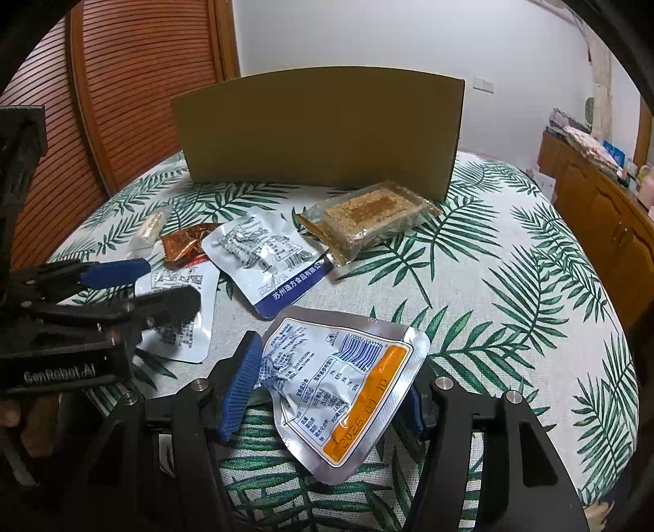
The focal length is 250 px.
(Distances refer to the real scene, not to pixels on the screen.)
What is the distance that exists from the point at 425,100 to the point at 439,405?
0.683 feet

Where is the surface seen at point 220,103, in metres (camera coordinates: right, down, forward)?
(-0.101, -0.170, 0.199)

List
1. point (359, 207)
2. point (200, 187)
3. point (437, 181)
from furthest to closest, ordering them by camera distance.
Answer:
1. point (200, 187)
2. point (437, 181)
3. point (359, 207)

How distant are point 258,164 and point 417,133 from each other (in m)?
0.163

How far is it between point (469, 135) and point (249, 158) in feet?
6.634

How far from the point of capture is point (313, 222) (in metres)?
0.177

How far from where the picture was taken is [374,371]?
8.5 cm

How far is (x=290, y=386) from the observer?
94 mm

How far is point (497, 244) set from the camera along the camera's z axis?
0.577 feet

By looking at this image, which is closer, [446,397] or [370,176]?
[446,397]

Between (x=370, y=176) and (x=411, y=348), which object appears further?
(x=370, y=176)

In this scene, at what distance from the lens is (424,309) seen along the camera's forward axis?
13.8cm

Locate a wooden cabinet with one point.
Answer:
(605, 228)

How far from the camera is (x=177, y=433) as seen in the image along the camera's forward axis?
0.052 m

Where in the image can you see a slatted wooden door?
(135, 89)

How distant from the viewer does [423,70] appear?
1275 mm

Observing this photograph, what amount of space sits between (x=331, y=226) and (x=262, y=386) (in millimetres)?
108

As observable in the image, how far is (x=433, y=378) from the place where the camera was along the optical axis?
0.269 feet

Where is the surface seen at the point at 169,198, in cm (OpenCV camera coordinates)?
(-19.1, -9.2, 26.9)

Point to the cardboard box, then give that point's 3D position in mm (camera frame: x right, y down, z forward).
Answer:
(319, 131), at (-1, -128, 204)
